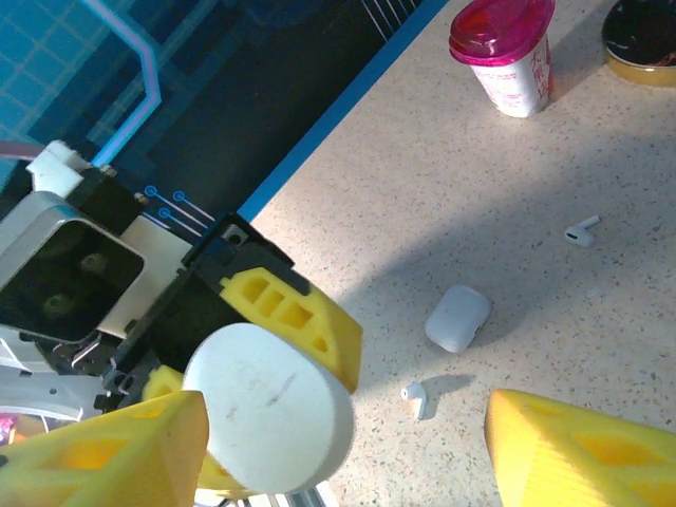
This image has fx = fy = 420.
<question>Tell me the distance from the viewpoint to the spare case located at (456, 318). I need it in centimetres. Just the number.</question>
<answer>36.8</answer>
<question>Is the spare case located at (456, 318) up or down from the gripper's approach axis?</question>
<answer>down</answer>
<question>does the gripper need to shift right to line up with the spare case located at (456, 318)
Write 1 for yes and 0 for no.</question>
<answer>1</answer>
